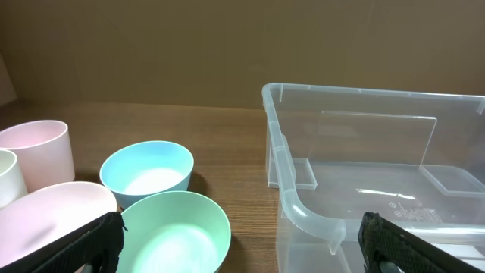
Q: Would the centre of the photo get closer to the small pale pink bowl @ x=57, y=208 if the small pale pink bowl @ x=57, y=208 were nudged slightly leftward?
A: No.
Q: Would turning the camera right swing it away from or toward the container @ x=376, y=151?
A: Toward.
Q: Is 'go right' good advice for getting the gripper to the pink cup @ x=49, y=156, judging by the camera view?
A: No.
